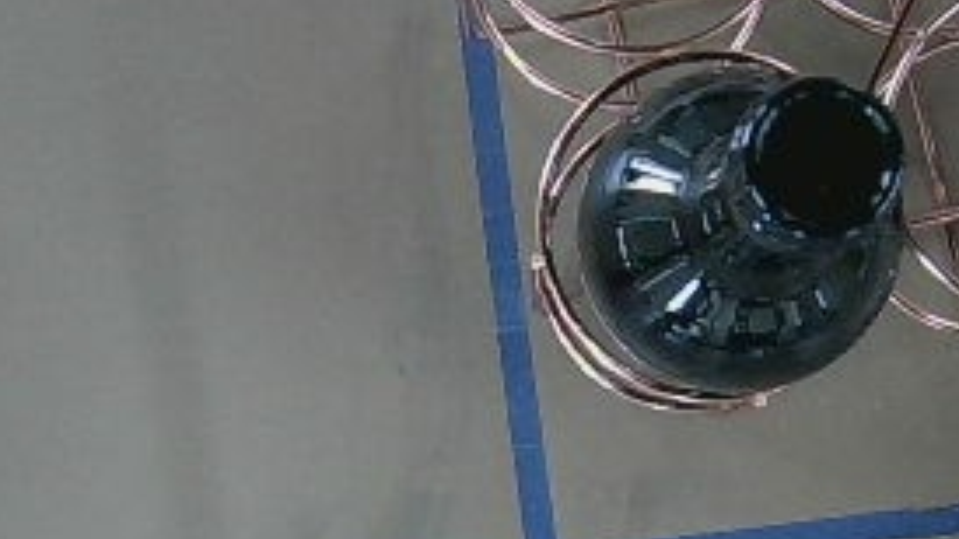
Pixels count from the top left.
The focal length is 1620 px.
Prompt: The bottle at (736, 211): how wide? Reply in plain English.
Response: 2.7 inches or so.

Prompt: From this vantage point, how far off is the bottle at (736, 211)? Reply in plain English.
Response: About 10.7 inches from the camera.

